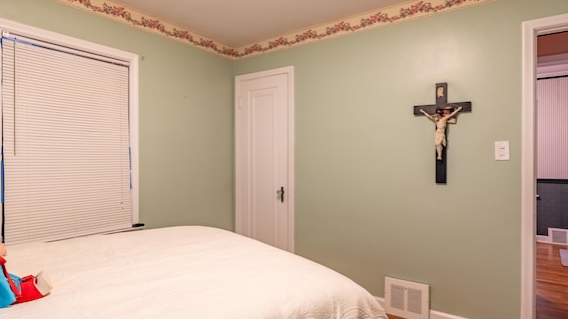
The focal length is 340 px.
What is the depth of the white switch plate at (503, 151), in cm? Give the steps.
Opposite edges: (502, 140), (502, 160)
Real size ≈ 13.2 cm
Apparent size = 160 − 140 = 20 px
Depth = focal length × real size ÷ apparent size = 340 × 13.2 ÷ 20 = 224.4 cm
